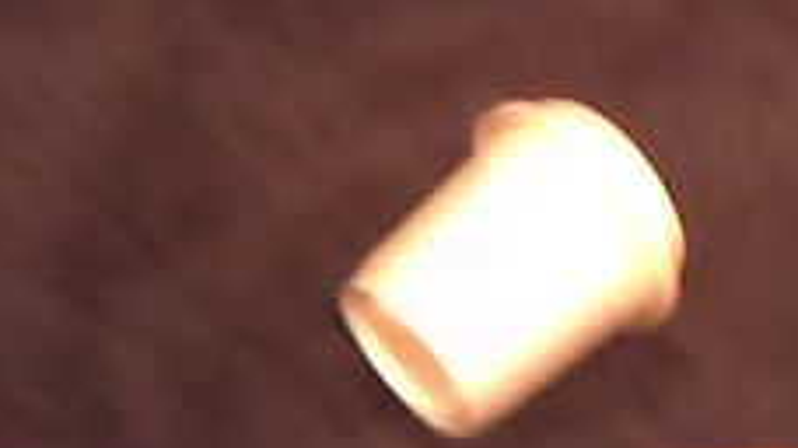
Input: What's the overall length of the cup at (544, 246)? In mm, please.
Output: 51 mm
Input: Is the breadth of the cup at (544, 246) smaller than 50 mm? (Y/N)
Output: Y
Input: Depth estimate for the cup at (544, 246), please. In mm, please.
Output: 230 mm
